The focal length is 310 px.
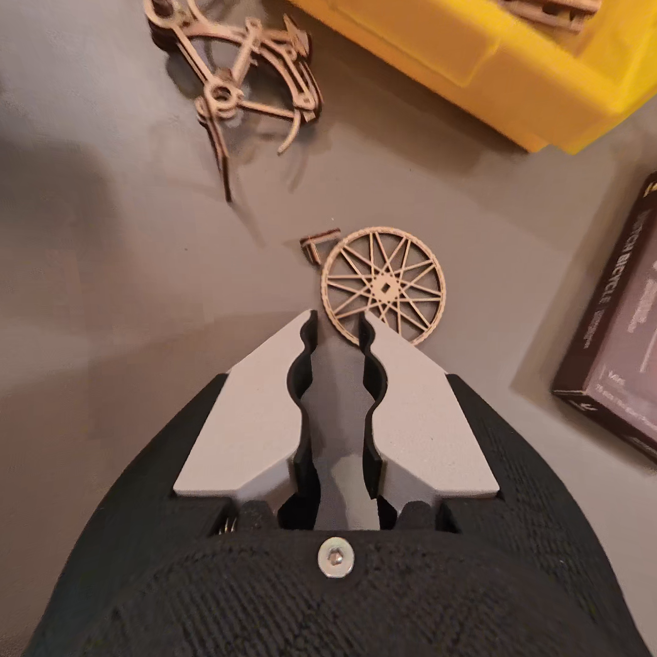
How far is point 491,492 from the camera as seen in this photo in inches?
2.40

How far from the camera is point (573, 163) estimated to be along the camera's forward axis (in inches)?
7.50

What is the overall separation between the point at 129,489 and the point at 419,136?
20.6 centimetres

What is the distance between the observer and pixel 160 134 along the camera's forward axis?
162 millimetres

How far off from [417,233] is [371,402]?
11.9 centimetres

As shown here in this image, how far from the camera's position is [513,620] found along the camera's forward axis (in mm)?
41

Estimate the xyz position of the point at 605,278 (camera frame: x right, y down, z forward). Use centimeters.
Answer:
(16.0, -2.8, 17.6)

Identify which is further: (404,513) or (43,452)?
(43,452)

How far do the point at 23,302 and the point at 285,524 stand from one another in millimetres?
153

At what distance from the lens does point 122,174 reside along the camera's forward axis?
15.7 centimetres

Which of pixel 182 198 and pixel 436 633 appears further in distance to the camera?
pixel 182 198

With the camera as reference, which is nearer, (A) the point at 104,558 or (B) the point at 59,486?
(A) the point at 104,558

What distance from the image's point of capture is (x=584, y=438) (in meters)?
0.165

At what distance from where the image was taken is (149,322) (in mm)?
148

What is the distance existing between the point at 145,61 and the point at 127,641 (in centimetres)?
22.6

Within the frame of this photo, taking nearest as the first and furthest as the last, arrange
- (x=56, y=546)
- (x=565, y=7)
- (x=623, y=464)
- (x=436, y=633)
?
(x=436, y=633) < (x=56, y=546) < (x=623, y=464) < (x=565, y=7)

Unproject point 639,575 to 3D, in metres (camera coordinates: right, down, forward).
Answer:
(0.169, 0.135, 0.157)

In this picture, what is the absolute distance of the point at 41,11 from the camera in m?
0.164

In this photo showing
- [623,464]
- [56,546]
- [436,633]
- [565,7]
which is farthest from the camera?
[565,7]

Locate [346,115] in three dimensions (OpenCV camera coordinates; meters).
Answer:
(0.010, -0.116, 0.177)

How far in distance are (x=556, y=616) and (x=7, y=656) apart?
0.655 ft

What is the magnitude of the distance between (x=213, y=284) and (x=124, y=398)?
6.5cm

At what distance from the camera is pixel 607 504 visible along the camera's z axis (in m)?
0.161
